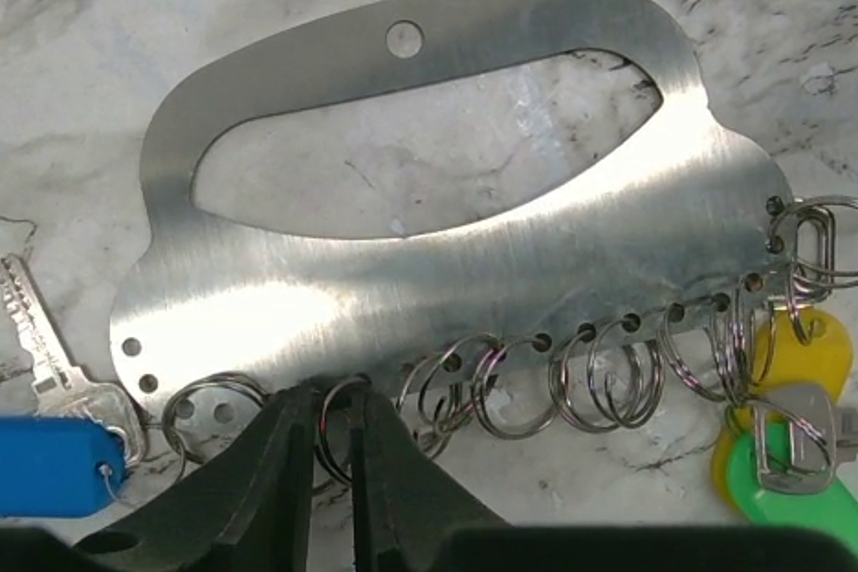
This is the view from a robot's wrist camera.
If someone said the camera shows the green key seen at (x=829, y=510) on the gripper's right, would you agree or disagree?
agree
With y pointing up, when moving the mouse from the green key seen at (x=829, y=510) to the yellow key seen at (x=822, y=362), is the vertical offset negative or positive?
positive
Which side edge of the image is the yellow key seen at (x=822, y=362) close to, left or right?
right
